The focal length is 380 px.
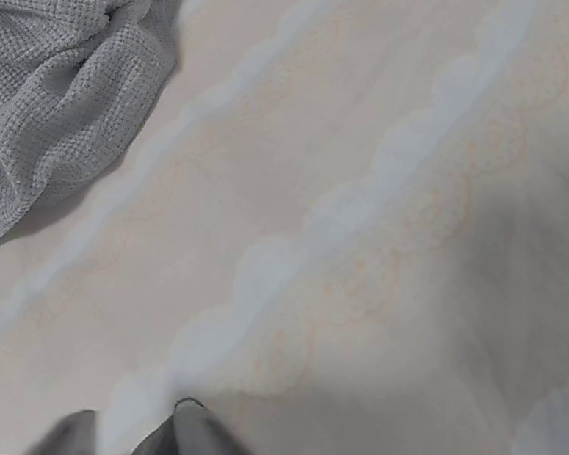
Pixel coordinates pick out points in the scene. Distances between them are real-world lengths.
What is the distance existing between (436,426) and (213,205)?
0.302 feet

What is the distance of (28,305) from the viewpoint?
0.140m

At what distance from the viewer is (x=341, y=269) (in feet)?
0.354

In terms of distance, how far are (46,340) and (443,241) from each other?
0.143 m

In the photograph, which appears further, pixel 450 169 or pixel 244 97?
pixel 244 97

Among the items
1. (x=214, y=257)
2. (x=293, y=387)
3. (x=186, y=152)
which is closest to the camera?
(x=293, y=387)

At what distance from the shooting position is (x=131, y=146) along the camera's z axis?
6.27 inches

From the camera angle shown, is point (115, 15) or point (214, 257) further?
point (115, 15)

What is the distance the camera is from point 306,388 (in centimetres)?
9.7

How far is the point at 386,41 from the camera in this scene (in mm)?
136

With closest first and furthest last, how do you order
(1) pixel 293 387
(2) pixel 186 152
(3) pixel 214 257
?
(1) pixel 293 387 → (3) pixel 214 257 → (2) pixel 186 152

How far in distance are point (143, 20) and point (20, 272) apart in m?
0.141

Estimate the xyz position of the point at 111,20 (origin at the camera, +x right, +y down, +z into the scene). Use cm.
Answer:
(-7.3, -9.7, 14.8)

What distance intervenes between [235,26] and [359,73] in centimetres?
7.4

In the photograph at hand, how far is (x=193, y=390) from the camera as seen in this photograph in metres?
0.105

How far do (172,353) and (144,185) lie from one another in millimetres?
70

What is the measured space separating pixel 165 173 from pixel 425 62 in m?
0.103

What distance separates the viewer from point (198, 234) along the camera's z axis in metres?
0.127

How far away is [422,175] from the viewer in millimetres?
112

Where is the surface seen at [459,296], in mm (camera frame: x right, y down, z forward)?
(44, 16, 96)

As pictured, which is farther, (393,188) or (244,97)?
(244,97)

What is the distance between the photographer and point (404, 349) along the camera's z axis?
95mm

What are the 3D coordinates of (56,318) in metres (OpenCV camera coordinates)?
(-0.088, 0.039, 0.131)
